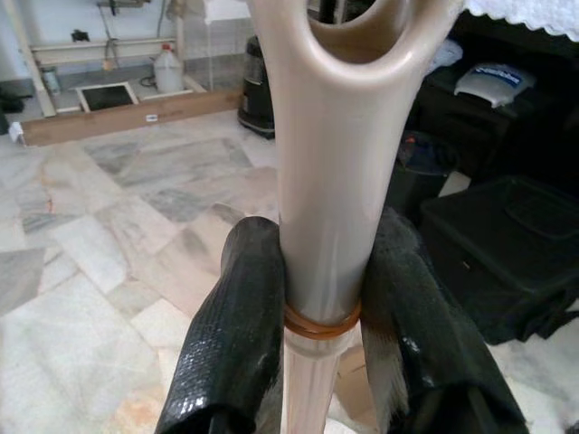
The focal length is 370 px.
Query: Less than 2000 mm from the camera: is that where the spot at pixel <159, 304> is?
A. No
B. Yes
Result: B
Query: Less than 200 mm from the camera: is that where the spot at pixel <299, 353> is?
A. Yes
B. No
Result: A
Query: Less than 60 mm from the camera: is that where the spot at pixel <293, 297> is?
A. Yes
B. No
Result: B
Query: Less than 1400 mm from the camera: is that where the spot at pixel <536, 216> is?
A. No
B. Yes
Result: B
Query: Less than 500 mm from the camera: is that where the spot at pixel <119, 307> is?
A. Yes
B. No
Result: B
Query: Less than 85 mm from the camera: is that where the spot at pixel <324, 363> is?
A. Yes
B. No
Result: B
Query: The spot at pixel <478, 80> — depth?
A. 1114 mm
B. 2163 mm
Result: A
